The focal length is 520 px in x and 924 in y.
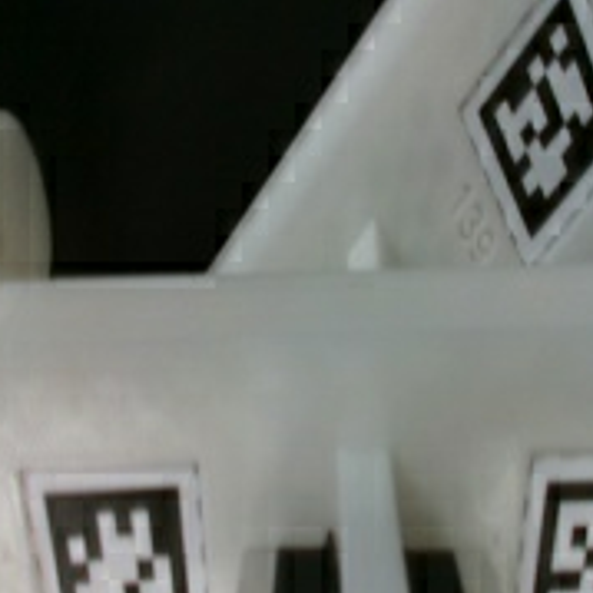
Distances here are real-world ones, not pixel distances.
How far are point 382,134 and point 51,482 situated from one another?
66mm

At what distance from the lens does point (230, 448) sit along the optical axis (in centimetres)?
7.2

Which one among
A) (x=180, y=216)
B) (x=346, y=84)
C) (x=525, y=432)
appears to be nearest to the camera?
(x=525, y=432)

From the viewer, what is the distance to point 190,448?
72mm

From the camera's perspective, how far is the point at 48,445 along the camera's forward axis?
2.88 inches

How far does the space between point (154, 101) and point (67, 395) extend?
0.06 m

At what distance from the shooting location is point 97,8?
4.53 inches

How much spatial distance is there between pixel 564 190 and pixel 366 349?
0.198ft

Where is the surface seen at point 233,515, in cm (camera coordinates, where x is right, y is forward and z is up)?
(-0.9, 7.4, -1.7)

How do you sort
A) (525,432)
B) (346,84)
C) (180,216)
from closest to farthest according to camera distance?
(525,432) < (346,84) < (180,216)

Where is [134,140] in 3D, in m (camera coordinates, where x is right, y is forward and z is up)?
(-0.036, 0.121, 0.020)

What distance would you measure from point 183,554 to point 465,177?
0.222ft

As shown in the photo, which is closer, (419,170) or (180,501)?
(180,501)

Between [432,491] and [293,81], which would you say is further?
[293,81]

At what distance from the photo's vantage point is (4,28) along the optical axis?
117mm

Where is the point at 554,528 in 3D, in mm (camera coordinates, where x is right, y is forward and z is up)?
(36, 72, -18)

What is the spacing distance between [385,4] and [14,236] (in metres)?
0.07

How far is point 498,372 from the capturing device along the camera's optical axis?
68 mm

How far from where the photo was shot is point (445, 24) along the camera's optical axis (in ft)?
0.33

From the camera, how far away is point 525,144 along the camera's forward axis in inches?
4.06

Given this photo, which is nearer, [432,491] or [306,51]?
[432,491]

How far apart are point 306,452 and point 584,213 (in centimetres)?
7.0

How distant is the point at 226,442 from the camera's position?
7.2 centimetres
